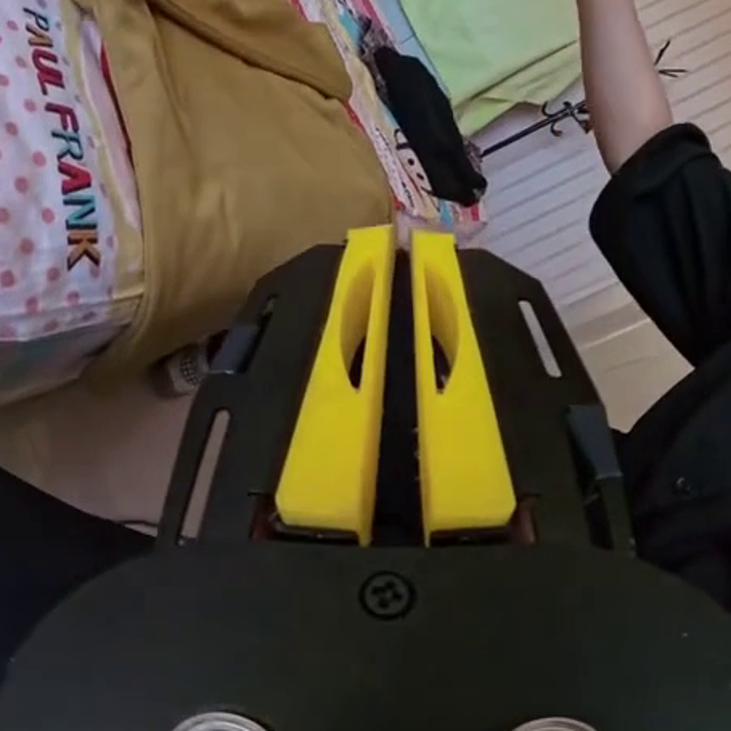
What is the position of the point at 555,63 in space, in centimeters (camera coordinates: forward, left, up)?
(182.2, -97.1, 150.0)

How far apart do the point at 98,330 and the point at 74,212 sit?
3.26 inches

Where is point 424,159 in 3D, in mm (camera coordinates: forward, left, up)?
(905, -126, 440)

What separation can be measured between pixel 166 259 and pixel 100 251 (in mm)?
52

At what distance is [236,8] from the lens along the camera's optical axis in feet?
1.294

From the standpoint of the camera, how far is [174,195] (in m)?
0.282

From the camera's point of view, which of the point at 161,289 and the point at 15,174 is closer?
the point at 15,174

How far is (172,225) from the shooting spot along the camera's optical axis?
28.2 centimetres

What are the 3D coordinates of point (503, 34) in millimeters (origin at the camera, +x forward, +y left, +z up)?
(1767, -680, 1612)

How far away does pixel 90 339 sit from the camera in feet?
0.914

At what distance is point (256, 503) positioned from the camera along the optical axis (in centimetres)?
7.1

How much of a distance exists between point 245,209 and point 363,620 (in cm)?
34.2

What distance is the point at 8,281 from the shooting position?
18.8 cm

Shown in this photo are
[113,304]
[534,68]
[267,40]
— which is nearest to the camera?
[113,304]

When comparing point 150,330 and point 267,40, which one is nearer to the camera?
point 150,330

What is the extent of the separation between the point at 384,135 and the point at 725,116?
2.469m

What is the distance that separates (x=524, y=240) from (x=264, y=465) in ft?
9.115

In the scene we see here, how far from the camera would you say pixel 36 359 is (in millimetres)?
254

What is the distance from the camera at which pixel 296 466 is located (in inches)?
2.94

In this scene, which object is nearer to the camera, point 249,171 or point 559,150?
point 249,171

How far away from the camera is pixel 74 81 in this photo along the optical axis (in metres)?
0.215

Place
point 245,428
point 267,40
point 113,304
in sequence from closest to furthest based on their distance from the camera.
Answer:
point 245,428, point 113,304, point 267,40

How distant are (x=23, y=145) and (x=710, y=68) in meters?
3.053
